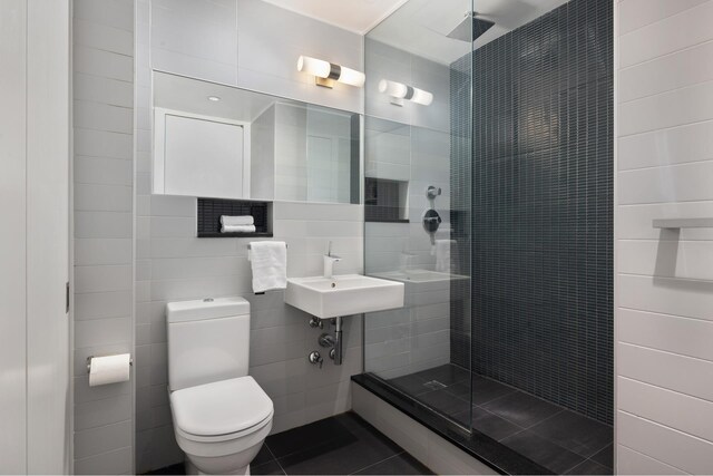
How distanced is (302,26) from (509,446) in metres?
2.77

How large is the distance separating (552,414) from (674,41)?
6.84 ft

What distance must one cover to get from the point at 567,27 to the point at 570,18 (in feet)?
0.17

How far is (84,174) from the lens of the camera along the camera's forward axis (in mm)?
1374

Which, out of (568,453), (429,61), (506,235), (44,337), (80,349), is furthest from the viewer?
(506,235)

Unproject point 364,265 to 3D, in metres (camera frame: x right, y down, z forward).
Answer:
(0.06, 0.20, 2.62)

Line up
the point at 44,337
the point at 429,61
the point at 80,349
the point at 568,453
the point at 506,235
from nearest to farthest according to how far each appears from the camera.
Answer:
the point at 44,337 → the point at 80,349 → the point at 568,453 → the point at 429,61 → the point at 506,235

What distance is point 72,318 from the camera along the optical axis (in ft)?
4.43

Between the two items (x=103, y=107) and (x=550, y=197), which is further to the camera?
(x=550, y=197)

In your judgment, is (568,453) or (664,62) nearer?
(664,62)

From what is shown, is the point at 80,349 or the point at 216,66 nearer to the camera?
the point at 80,349

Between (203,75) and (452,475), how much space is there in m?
2.52

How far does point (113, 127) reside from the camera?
1421 mm

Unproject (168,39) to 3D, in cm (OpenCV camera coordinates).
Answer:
(-101, -107, 197)

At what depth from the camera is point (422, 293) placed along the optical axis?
2.28m

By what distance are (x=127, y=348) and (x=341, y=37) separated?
230cm

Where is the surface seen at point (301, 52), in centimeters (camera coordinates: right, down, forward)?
(-36, -121, 241)

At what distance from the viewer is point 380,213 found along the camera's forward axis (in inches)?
99.7

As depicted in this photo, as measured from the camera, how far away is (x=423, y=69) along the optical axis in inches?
89.3

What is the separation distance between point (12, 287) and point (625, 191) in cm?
156

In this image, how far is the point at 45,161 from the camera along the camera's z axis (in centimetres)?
62

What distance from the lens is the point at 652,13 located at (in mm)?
1176

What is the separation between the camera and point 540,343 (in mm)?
2496
